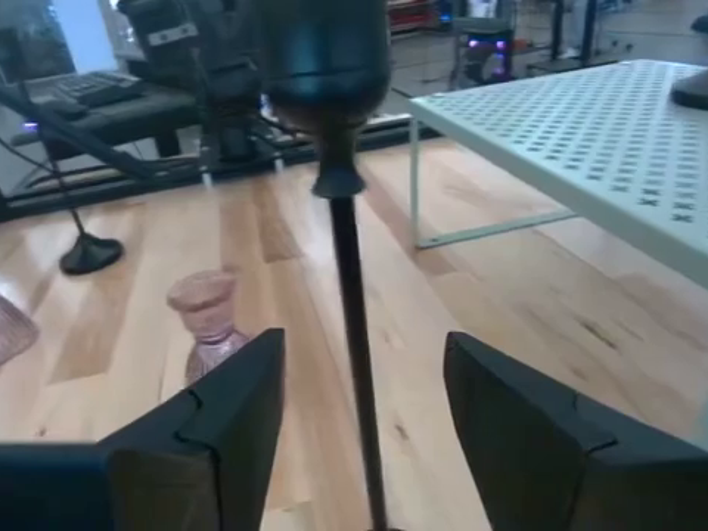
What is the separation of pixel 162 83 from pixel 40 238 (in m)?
0.552

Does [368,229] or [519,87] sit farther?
[368,229]

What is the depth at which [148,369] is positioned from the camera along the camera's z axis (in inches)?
13.32

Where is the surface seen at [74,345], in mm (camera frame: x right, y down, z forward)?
(-225, 65, 370)

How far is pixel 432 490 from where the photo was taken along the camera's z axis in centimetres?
24.0

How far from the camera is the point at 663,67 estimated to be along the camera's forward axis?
399 mm

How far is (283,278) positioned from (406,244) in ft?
0.397

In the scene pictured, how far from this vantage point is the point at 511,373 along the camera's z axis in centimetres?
8.4

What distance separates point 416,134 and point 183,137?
0.713 meters

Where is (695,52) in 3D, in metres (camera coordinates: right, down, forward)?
(2.412, -1.512, 3.566)

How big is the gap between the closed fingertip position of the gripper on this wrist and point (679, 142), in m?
0.224

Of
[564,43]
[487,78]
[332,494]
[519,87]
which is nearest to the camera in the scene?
[332,494]

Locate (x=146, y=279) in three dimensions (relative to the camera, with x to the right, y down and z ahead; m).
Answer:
(-0.201, 0.013, 0.452)

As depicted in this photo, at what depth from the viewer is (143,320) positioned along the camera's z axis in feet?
1.287

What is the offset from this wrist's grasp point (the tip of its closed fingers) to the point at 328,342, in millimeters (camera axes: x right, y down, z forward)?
(-22, 37, 236)

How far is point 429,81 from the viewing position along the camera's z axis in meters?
4.103

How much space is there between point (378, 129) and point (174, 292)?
22.38 inches

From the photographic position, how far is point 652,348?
312 mm

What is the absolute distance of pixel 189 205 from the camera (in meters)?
0.610

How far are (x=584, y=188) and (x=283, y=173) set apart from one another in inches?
20.00

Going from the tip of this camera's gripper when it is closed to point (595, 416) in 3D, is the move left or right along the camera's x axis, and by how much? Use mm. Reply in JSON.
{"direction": "right", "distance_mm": 31}

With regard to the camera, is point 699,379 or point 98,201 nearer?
point 699,379

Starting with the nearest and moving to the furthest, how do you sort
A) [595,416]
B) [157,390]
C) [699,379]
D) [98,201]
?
[595,416]
[699,379]
[157,390]
[98,201]

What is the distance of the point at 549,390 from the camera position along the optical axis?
7.8 centimetres

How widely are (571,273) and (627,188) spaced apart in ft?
0.647

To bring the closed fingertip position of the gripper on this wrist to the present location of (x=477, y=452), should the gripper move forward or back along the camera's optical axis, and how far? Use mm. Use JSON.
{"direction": "back", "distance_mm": 20}

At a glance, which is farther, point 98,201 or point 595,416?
point 98,201
